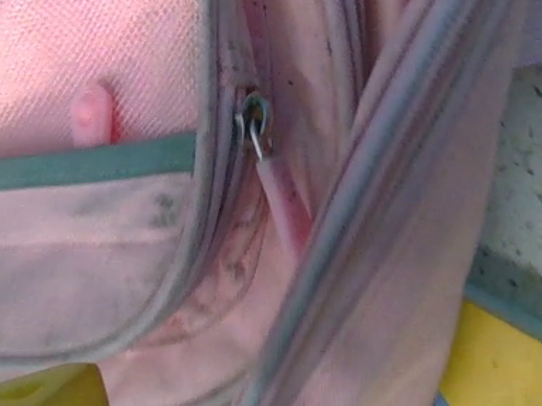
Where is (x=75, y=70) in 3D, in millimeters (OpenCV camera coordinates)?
(-55, -38, 163)

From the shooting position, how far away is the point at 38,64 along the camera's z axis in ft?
0.568

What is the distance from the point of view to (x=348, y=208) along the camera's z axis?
103mm

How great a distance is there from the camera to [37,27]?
0.566 ft

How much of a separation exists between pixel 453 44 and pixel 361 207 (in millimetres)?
35

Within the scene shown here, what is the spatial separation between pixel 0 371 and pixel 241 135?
0.115 m

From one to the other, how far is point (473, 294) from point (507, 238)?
0.79 inches

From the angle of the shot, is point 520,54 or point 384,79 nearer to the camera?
point 384,79

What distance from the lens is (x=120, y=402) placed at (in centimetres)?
16.1

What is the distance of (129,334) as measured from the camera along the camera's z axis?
0.145m

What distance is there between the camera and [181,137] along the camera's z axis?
0.447 ft

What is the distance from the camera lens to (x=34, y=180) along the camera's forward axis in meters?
0.165

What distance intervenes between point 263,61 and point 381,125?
4.5 centimetres

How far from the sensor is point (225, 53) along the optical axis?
0.419ft

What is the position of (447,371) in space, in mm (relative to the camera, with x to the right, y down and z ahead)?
(50, 48, 153)

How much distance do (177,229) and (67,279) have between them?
0.137 ft

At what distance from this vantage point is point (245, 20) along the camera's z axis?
0.132 meters

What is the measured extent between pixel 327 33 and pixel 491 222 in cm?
7.8

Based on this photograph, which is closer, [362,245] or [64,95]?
[362,245]

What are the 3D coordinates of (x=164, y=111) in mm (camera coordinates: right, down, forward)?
(-26, -23, 143)

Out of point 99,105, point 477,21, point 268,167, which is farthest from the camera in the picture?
point 99,105

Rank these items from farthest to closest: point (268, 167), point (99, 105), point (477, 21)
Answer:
point (99, 105), point (268, 167), point (477, 21)

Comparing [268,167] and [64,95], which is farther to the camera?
[64,95]
